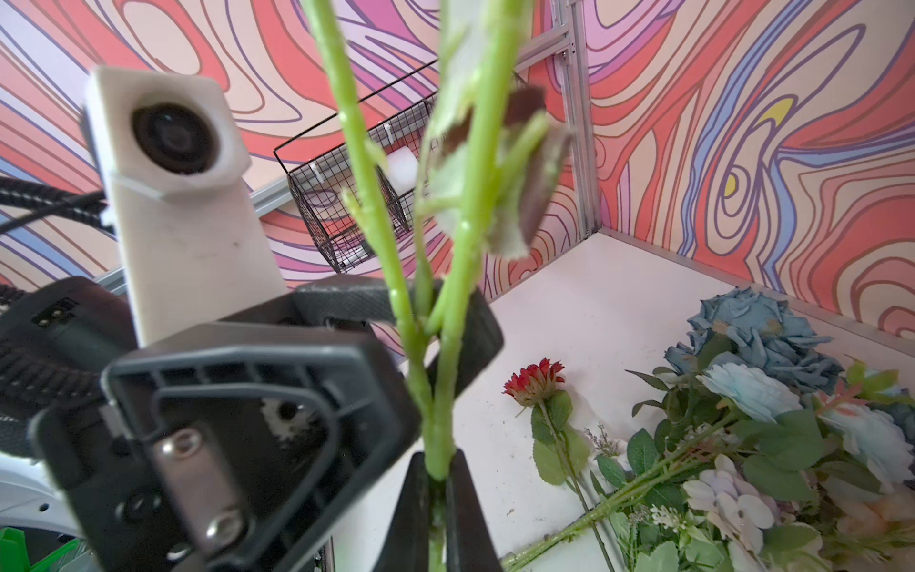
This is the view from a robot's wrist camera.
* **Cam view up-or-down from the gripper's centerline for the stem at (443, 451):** Up
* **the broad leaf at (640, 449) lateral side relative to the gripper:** Right
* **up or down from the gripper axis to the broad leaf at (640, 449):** Down
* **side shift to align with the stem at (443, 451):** Right 0.2 cm
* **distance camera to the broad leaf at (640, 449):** 32.7 cm
